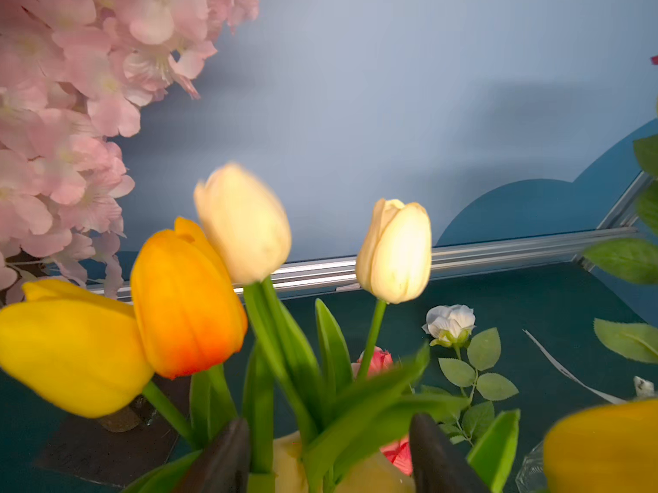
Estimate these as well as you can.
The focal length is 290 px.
### Say the depth of the green leaf at (630, 258). Roughly is fine. Answer in a sentence.
It's roughly 218 mm from the lens.

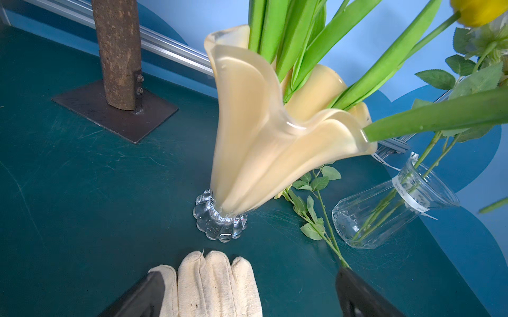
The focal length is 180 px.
### Say the depth of the dark metal plate at (131, 124). Roughly is fine. Answer in a sentence.
It's roughly 309 mm from the lens.

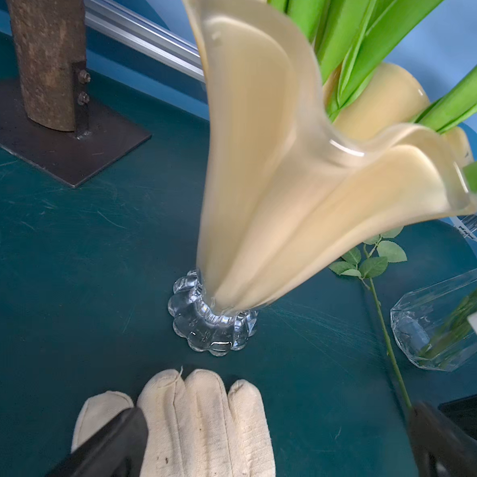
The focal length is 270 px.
### Say the depth of the cream cloth glove. Roughly is fine. Answer in a sentence.
It's roughly 200 mm from the lens.

